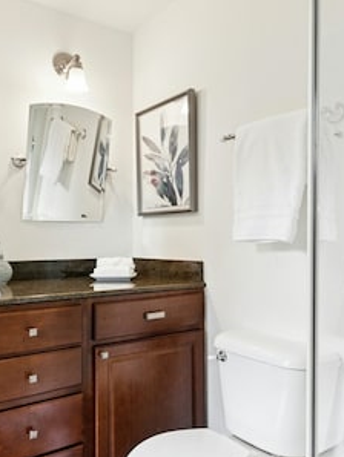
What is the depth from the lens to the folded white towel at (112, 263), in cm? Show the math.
Edges: (95, 262), (134, 264)
True span across the view: about 19.2 cm
Apparent span = sqrt((134 - 95)^2 + (264 - 262)^2) = 39 px
Focal length: about 410 px
Depth = focal length * true span / apparent span = 410 * 19.2 / 39 = 201.8 cm
